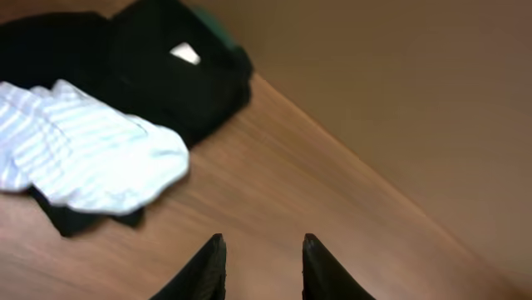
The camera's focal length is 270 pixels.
Question: State the lateral offset of the striped cloth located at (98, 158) with respect to the gripper tips.
Answer: 16.8 centimetres left or so.

Question: Estimate how far the black garment located at (86, 49) sits to the left or right of the gripper tips.
Answer: Just about 20.7 centimetres left.

Question: How far does the hand have to reach forward to get level with the striped cloth?
Answer: About 16.5 centimetres along the axis.

Question: How much does the wrist need to advance for the fingertips to be even with the black garment located at (86, 49)?
Answer: Around 25.3 centimetres to go.

